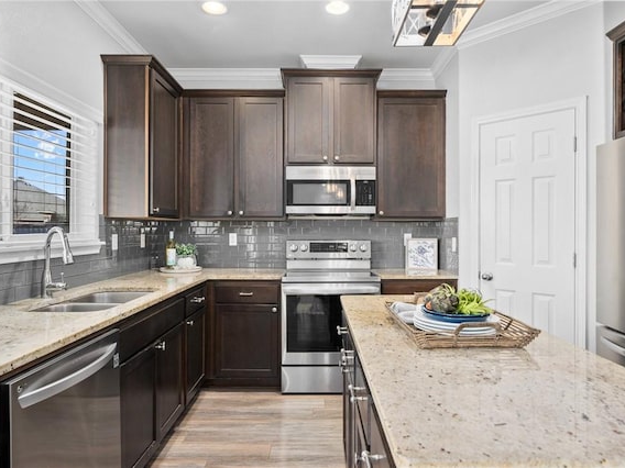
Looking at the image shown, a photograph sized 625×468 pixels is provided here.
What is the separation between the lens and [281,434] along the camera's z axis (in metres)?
2.71

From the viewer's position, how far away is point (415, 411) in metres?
0.84

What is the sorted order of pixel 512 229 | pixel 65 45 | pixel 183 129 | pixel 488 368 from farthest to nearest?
pixel 183 129
pixel 512 229
pixel 65 45
pixel 488 368

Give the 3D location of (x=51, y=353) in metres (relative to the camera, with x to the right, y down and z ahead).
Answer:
(-0.86, 0.39, 1.42)

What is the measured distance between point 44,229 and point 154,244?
1492 mm

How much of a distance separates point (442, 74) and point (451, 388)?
138 inches

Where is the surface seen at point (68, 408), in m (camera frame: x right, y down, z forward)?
(-0.86, 0.61, 1.52)

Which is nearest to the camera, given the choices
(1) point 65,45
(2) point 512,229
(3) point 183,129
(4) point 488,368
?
(4) point 488,368

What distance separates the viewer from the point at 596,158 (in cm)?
248

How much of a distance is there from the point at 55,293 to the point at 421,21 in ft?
7.45

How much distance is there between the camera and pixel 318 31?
128 inches

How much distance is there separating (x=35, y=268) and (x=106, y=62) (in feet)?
5.07

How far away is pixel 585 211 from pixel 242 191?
2621mm

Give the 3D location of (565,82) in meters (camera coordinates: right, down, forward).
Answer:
(1.71, -1.02, 2.87)

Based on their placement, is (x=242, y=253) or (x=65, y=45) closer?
(x=65, y=45)

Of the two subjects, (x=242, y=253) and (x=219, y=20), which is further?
(x=242, y=253)

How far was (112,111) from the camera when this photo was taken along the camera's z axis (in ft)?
9.89

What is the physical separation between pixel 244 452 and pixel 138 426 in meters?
0.68

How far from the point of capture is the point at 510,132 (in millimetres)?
3105

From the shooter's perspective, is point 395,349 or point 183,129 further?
point 183,129

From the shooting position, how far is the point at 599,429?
76 cm

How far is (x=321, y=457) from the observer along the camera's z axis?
2.43 meters

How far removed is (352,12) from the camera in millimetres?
2982
